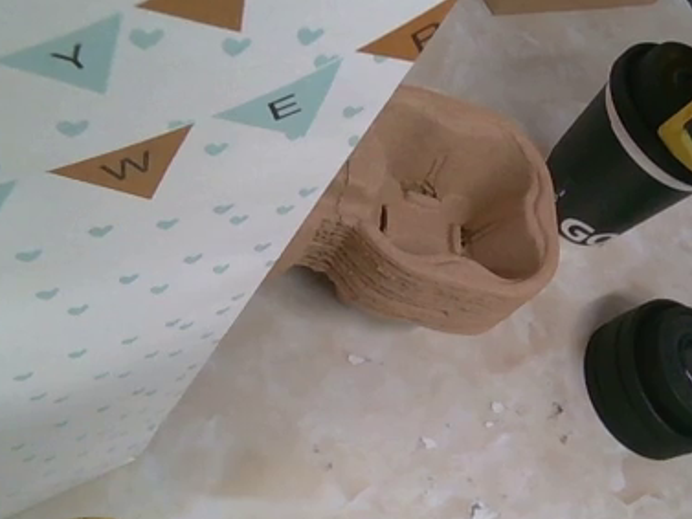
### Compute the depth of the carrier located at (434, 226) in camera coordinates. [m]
0.358 meters.

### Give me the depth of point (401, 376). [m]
Estimated at 0.360 meters.

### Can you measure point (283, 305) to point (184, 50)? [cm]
27.6 centimeters or so.

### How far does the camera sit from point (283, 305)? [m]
Roughly 0.355 meters.

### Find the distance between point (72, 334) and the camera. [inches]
Depth: 5.6 inches.

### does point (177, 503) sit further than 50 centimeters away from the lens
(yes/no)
no

